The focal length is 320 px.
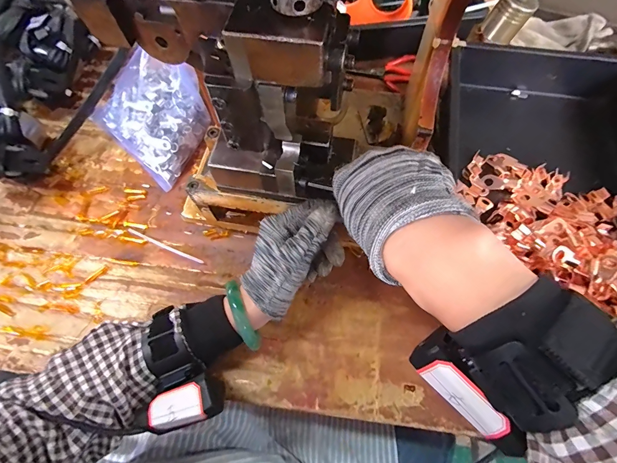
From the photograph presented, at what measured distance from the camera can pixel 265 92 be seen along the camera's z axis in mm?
200

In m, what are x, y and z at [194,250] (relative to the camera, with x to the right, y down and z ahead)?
(-0.139, 0.023, 0.393)

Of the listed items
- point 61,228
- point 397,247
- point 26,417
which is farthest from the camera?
point 61,228

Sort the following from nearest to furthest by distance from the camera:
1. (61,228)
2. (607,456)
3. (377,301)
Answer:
(607,456) < (377,301) < (61,228)

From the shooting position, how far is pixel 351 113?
46.1cm

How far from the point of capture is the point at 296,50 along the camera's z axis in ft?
0.56

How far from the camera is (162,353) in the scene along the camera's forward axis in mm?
278

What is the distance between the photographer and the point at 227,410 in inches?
17.03

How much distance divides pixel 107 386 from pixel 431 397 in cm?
29.4

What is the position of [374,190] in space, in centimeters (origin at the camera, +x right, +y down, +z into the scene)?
(4.1, -2.6, 20.2)

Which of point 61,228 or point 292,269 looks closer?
point 292,269

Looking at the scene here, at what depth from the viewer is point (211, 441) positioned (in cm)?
42.4

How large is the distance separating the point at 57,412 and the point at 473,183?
48.4 cm

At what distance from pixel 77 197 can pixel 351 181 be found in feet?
1.30

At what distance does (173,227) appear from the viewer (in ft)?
1.33

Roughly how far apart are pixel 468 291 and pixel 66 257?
441mm

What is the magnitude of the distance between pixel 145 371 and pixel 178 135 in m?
0.29

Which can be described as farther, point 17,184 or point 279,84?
point 17,184

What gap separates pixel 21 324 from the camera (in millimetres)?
358

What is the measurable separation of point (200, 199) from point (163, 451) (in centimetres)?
31.7

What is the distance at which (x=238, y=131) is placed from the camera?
22.1cm

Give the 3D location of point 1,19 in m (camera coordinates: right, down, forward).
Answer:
(-0.449, -0.310, 0.471)

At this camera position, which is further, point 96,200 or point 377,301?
point 96,200
